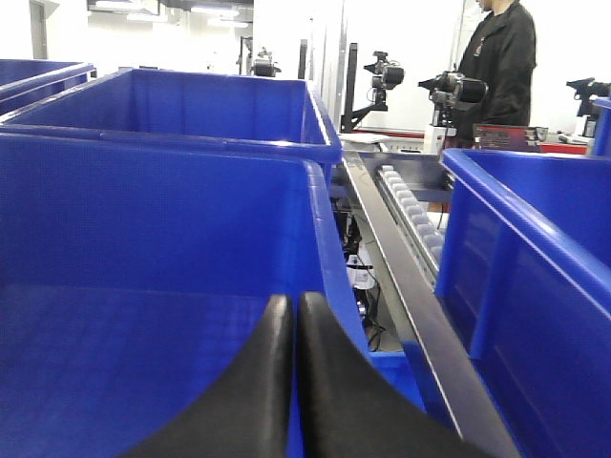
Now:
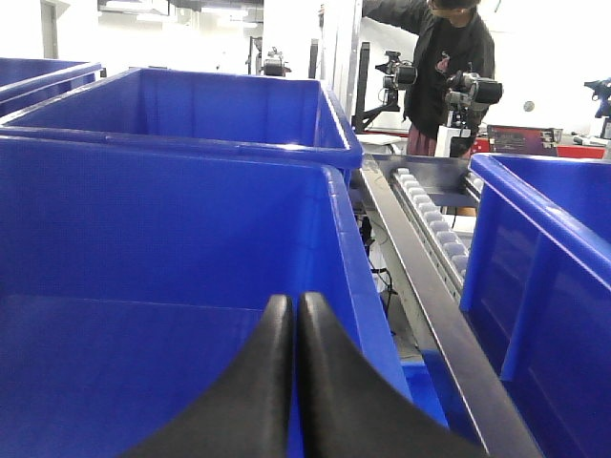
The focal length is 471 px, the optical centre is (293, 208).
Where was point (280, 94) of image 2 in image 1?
[267, 94]
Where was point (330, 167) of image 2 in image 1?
[311, 161]
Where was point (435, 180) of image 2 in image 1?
[419, 177]
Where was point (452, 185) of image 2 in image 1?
[434, 181]
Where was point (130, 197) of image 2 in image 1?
[123, 191]
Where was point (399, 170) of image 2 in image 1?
[383, 167]
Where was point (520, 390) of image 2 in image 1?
[487, 367]
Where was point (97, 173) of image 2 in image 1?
[92, 168]
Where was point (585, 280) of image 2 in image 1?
[540, 261]
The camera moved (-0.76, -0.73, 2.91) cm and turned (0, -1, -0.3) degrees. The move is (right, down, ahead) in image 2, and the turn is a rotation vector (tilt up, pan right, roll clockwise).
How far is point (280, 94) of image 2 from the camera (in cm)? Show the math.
In image 1: (267, 94)
Lens distortion: small
Without the rotation = (267, 94) rotated by (0, 1, 0.3) degrees = (276, 94)
Disparity in x = 276 - 280 = -4 px, too small to triangulate
Estimated depth ~ 86.6 cm
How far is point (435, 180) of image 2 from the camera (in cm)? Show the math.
In image 1: (419, 177)
Lens distortion: small
Without the rotation = (419, 177) rotated by (0, 1, 0.3) degrees = (428, 178)
Disparity in x = 428 - 435 = -7 px, too small to triangulate
Estimated depth ~ 101.7 cm
